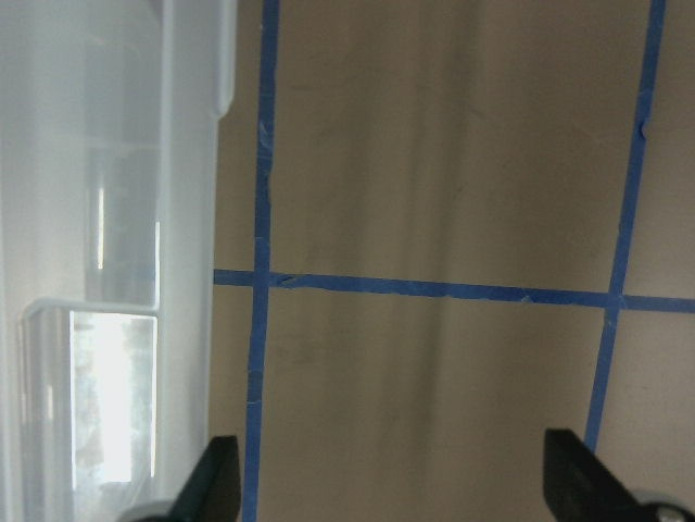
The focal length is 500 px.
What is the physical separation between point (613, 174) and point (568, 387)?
148mm

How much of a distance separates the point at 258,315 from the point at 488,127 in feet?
0.62

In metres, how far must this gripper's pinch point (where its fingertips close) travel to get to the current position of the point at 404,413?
0.19

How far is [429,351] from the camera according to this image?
1.114 ft

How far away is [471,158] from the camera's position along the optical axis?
0.32 m

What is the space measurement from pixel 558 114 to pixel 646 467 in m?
0.26

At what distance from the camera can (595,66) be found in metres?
0.31

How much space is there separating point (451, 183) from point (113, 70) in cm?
20.9

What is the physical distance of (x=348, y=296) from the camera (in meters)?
0.33

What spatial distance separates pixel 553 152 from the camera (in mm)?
322

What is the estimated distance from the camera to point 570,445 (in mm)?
132

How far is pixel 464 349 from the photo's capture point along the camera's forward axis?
0.34 meters

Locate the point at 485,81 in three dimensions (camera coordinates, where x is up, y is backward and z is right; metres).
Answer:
(0.110, -0.312, 0.082)

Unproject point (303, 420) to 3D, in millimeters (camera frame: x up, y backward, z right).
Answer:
(-111, -342, -34)

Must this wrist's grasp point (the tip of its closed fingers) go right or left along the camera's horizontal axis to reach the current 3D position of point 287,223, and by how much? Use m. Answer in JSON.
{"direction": "left", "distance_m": 0.053}

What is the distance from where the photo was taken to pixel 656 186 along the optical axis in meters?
0.33

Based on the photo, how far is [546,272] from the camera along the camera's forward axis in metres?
0.34

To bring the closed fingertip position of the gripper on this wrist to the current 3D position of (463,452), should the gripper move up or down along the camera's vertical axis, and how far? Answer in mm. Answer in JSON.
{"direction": "down", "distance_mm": 78}

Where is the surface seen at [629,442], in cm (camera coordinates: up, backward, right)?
(-13.3, -36.1, 19.8)

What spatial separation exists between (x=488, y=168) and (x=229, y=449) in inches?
9.70

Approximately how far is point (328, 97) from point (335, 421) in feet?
0.70

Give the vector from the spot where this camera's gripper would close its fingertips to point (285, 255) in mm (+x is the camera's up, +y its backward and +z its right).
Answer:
(62, -162, -55)
